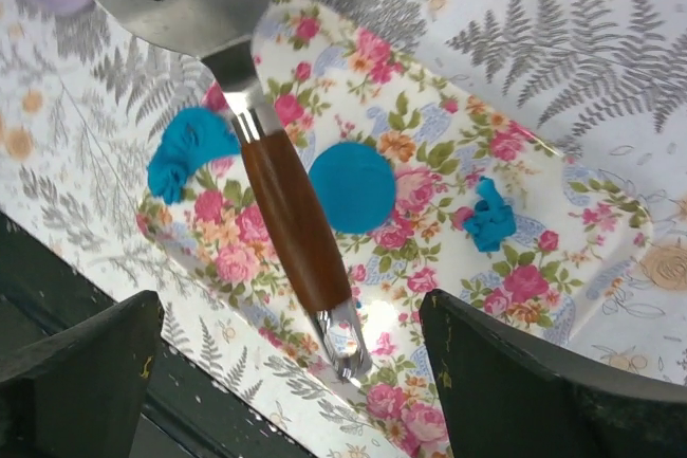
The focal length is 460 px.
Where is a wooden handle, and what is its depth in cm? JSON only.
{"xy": [302, 238], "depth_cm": 18.4}
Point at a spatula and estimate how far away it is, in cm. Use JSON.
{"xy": [193, 19], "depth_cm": 17.8}
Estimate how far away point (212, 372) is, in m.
0.359
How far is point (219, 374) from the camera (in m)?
0.357
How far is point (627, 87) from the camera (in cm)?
28.1
